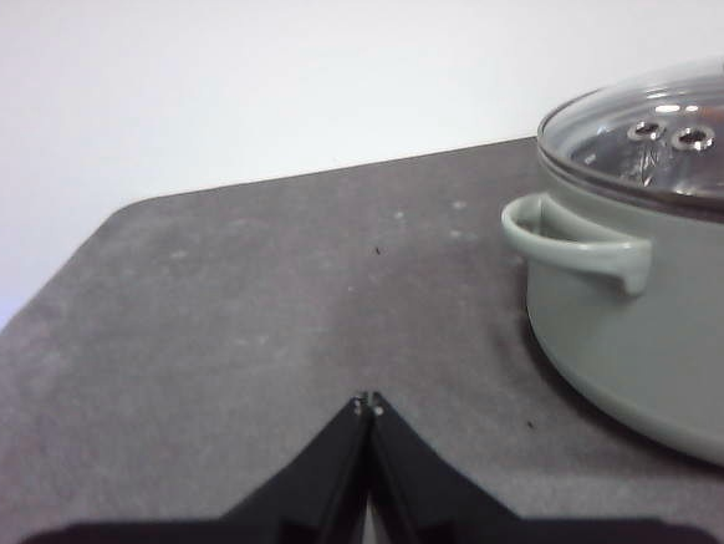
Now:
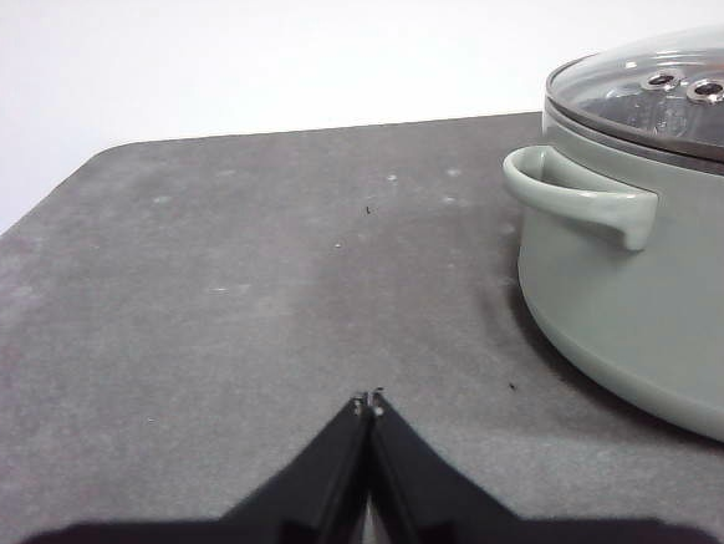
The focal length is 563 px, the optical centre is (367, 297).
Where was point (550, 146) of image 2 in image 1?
[546, 194]
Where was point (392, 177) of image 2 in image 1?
[399, 214]
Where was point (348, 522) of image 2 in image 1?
on the gripper
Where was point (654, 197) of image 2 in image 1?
[649, 245]
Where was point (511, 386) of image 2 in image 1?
[529, 424]
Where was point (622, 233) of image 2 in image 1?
[621, 280]
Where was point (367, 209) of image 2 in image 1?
[377, 250]
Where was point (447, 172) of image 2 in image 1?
[452, 205]
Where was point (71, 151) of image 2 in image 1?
[89, 210]
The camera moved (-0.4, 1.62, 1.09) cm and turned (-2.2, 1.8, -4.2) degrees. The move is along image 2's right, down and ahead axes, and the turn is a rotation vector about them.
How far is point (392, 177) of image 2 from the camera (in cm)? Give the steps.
In image 1: (399, 214)
Lens distortion: small
Corrected for the turn = (399, 214) rotated by (2.2, -1.8, 4.2) degrees = (388, 194)
Shift in y = 194 − 177 = 17 px
Pixels from centre = 194 − 297 = -103 px
Depth = (focal length × move down − pixels from centre × move ahead) ÷ shift = (563 × 1.62 − (-103) × 1.09) ÷ 17 = (912.06 − (-112.27)) ÷ 17 = 1024.33 ÷ 17 = 60.3 cm
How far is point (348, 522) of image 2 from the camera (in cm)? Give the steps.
In image 1: it moves with the camera, so can't triangulate
Depth ≈ 10.2 cm
